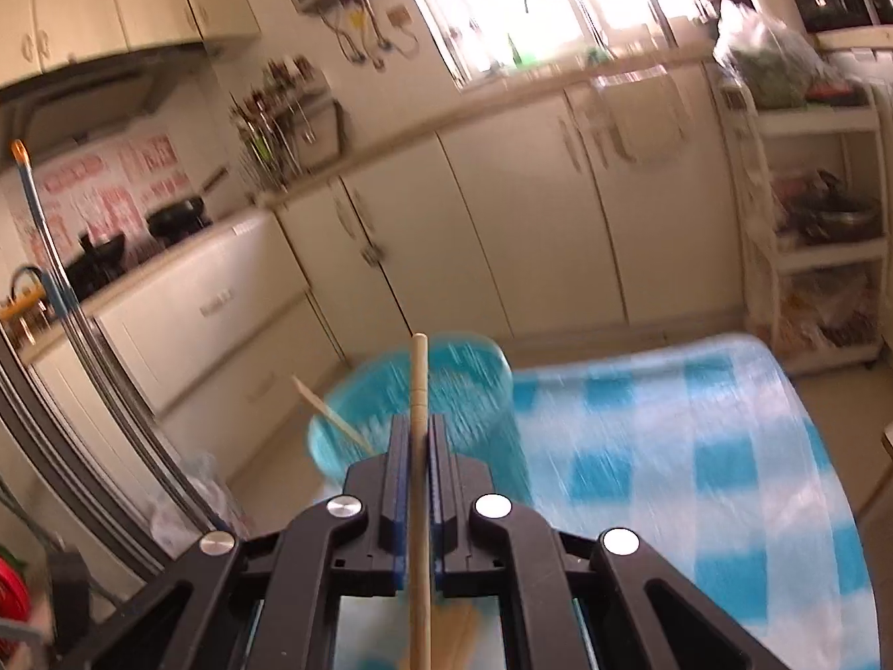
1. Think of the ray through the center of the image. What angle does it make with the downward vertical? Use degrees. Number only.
65
